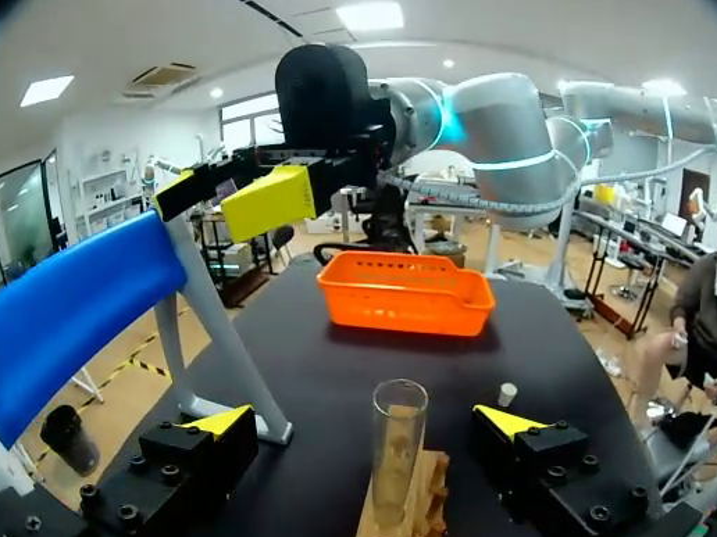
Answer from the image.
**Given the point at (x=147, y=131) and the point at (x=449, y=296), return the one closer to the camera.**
the point at (x=449, y=296)

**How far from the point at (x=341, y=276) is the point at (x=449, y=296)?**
roughly 0.24 m

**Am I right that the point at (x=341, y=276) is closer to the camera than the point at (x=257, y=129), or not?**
yes

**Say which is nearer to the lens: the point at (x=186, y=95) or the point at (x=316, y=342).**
the point at (x=316, y=342)

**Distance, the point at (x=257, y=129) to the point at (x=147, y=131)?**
roughly 2.31 m

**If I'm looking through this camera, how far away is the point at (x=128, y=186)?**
roughly 3.47 m

